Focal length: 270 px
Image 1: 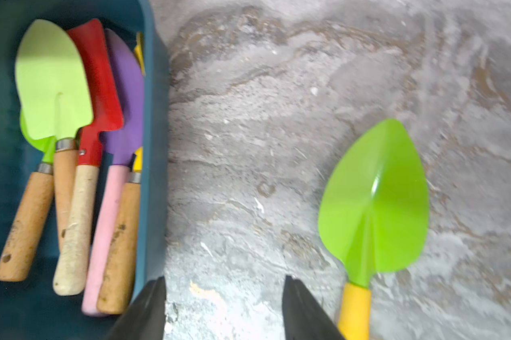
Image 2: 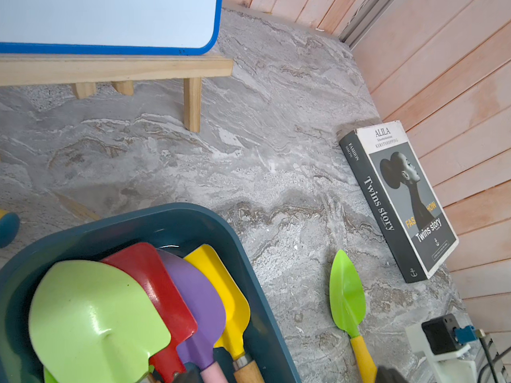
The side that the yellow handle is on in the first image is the right.
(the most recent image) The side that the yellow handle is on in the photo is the right.
